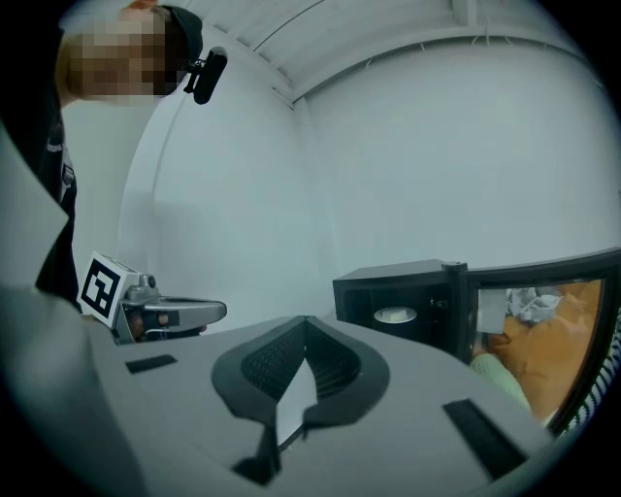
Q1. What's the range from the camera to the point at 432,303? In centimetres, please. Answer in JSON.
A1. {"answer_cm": 35.7}

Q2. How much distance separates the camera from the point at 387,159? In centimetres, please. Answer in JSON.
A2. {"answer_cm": 83.3}

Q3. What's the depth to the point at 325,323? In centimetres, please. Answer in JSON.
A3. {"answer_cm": 9.6}

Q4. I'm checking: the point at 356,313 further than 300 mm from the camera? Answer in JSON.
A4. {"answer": true}

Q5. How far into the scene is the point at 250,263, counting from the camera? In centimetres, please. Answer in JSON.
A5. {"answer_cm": 65.2}

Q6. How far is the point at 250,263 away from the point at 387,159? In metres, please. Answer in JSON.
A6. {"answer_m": 1.047}

